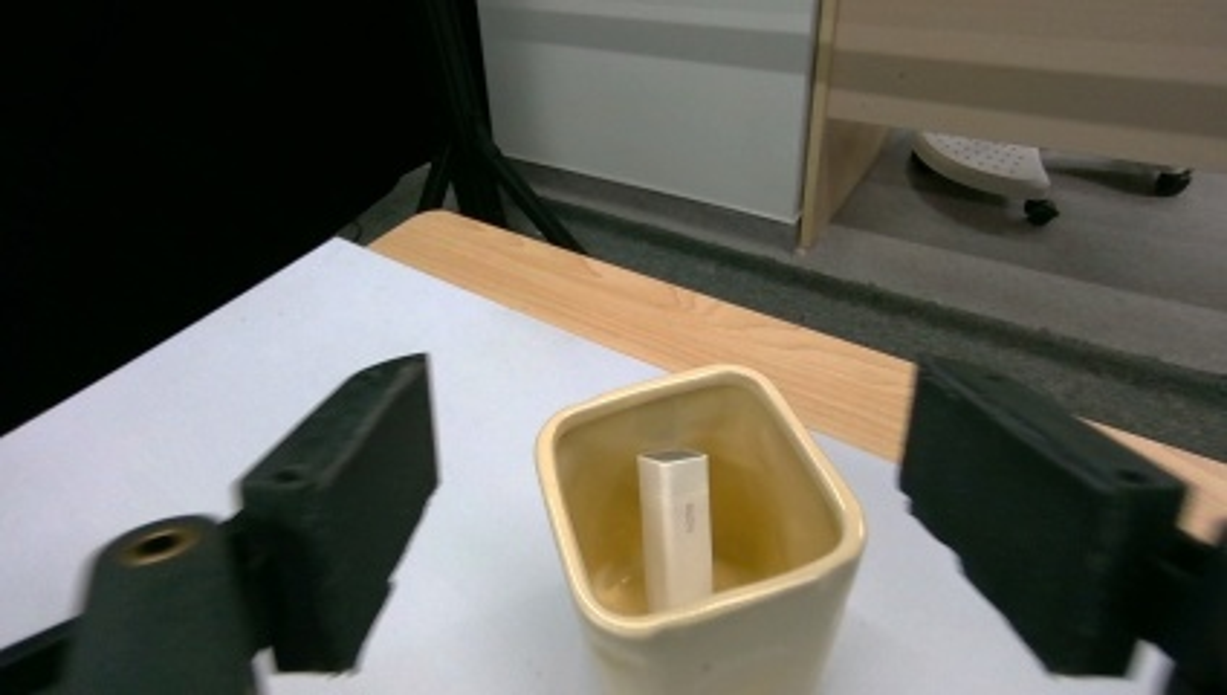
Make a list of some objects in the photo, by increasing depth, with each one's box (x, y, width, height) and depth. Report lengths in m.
- white rectangular stick: [637, 449, 75, 162]; 0.196 m
- cream square cup: [535, 365, 330, 330]; 0.217 m
- black tripod stand: [420, 0, 165, 252]; 1.453 m
- white office chair base: [914, 133, 145, 93]; 1.462 m

